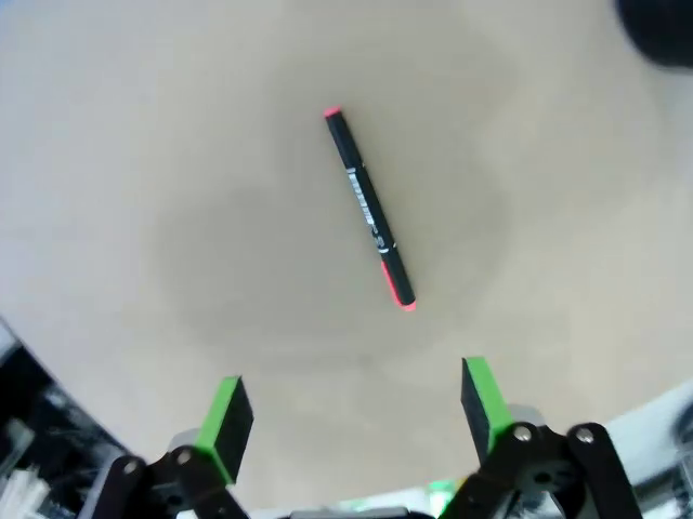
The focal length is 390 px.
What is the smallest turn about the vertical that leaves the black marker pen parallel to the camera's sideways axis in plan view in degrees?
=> 69
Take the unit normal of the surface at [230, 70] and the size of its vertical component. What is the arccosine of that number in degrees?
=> 0
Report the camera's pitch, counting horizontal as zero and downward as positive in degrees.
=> 60
